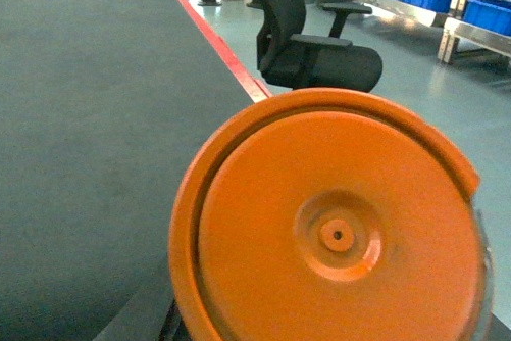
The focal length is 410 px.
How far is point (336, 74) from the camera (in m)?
1.745
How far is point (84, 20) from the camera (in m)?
1.057
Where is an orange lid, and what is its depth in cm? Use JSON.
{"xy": [326, 251], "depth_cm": 6.6}
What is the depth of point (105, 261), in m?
0.377
